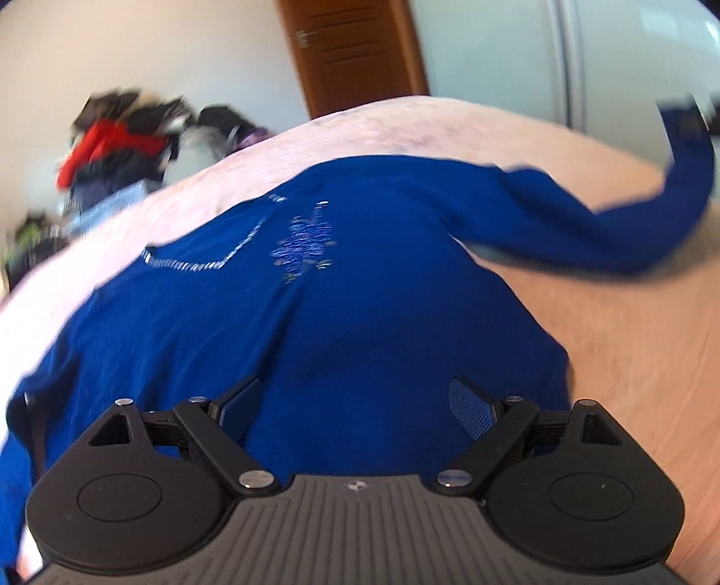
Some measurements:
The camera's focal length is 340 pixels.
Operator: What is the depth value of the surface at 583,184?
A: 137 millimeters B: 256 millimeters
Robot: B
Operator: Check which of the surface at 302,105 and the surface at 546,373 is farther from the camera.
A: the surface at 546,373 B: the surface at 302,105
Robot: B
Operator: How far away does the surface at 221,86 sit from the point where this was shot?
A: 1848 millimeters B: 2732 millimeters
Robot: A
Operator: The surface at 156,254 is how far from the camera?
A: 543 millimeters B: 355 millimeters
Robot: B
Operator: Ranking the surface at 121,347 and the surface at 245,222 by distance from the camera, which comes out farther?
A: the surface at 245,222 B: the surface at 121,347
Robot: A
